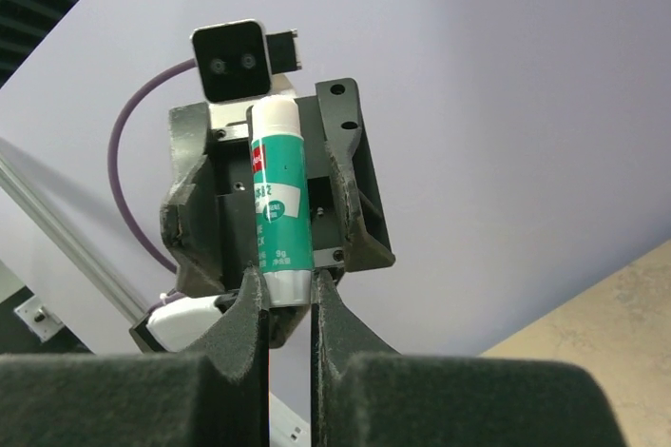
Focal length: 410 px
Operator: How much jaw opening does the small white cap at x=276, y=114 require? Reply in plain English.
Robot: The real-world width of the small white cap at x=276, y=114 is close to 18 millimeters.
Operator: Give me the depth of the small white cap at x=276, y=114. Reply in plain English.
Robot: The camera sees the small white cap at x=276, y=114 at a depth of 153 millimeters.
